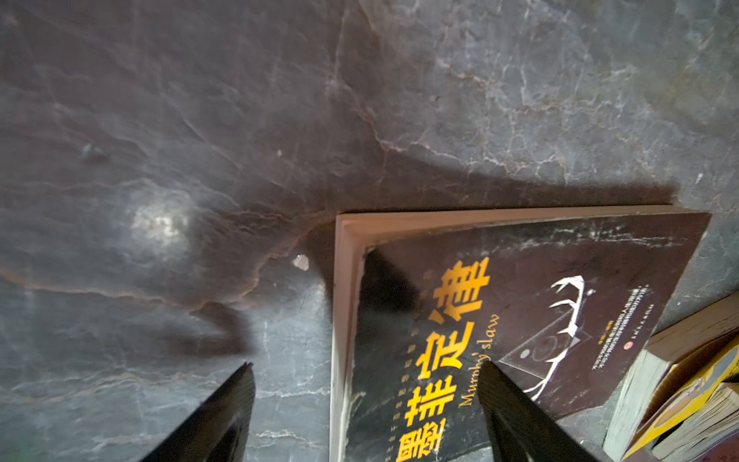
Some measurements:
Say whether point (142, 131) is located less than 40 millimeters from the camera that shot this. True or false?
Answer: False.
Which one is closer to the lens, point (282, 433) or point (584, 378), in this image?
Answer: Point (282, 433).
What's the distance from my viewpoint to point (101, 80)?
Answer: 66 millimeters.
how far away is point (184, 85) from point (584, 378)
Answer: 259 millimeters.
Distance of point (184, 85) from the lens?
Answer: 71 millimeters.
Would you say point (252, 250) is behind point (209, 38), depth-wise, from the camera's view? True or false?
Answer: True.
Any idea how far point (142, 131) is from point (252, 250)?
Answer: 44 millimeters.
